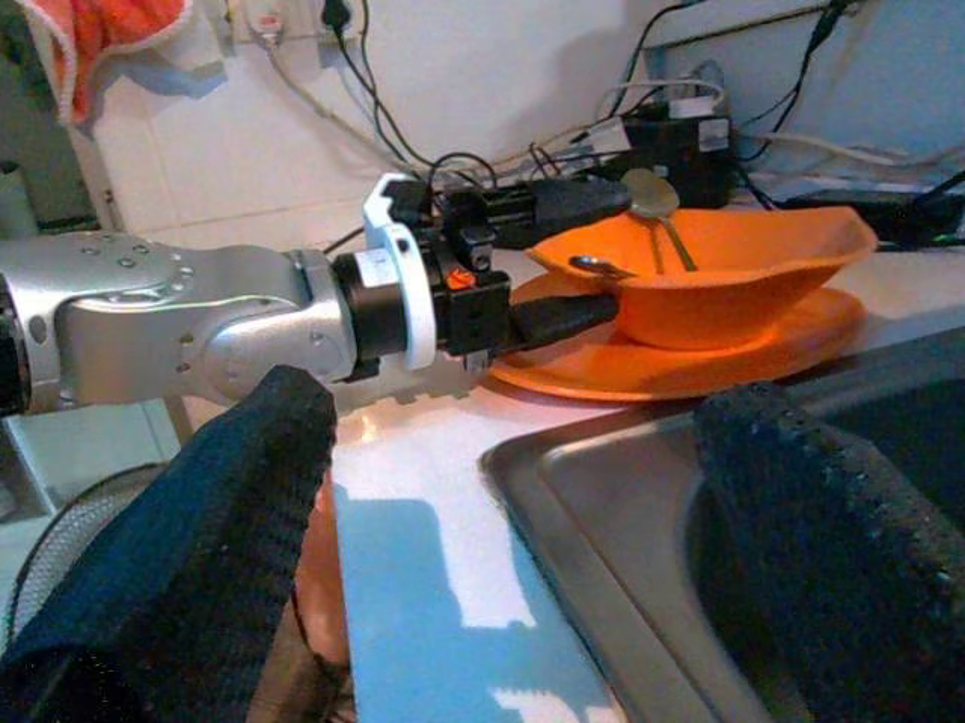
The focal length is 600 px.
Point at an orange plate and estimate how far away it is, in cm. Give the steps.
Location: (597, 365)
Edge pixels: (510, 383), (859, 326)
Span in the image = sqrt((859 - 510)**2 + (383 - 326)**2) = 354 px
True span ~ 18.6 cm
Distance = focal length * true span / span in the image = 600 * 18.6 / 354 = 31.5 cm
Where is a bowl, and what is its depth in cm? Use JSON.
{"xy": [704, 305], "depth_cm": 28.2}
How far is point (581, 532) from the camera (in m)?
0.221
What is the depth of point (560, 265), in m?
0.312
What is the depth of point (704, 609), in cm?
19.0
